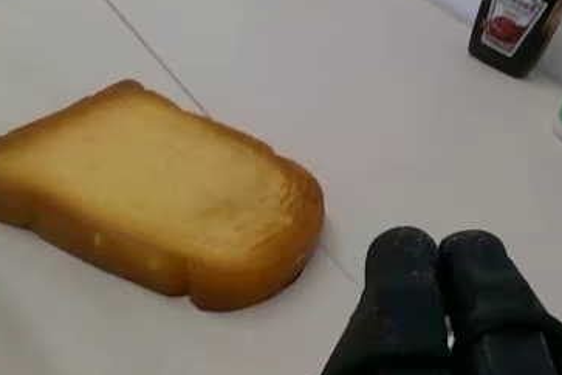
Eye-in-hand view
- I'm curious how wide the bread near (x=140, y=185) is. [cm] Tell me briefly.
- In reality, the bread near (x=140, y=185) is 13.6 centimetres wide.
- Depth to the bread near (x=140, y=185), please. [cm] Tell me briefly.
- The camera depth at the bread near (x=140, y=185) is 25.6 centimetres.
